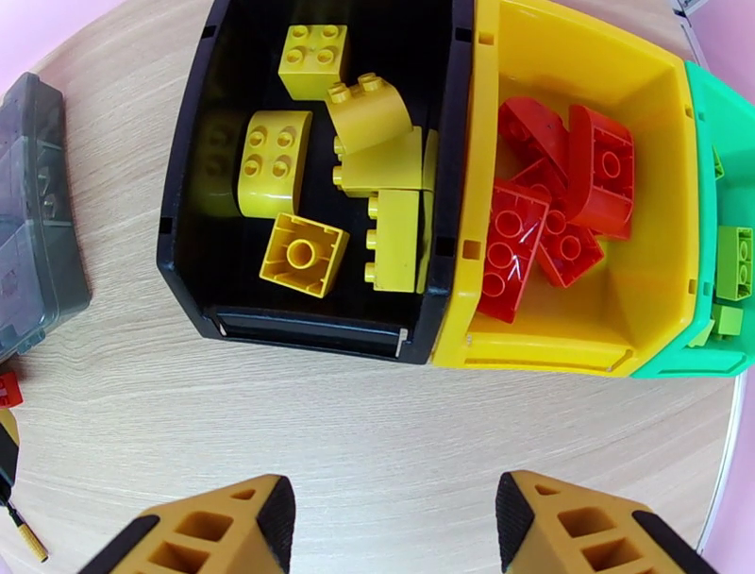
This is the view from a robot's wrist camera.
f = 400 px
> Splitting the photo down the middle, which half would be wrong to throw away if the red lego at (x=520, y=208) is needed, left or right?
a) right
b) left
a
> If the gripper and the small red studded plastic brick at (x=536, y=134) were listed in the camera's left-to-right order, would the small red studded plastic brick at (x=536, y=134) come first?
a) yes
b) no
b
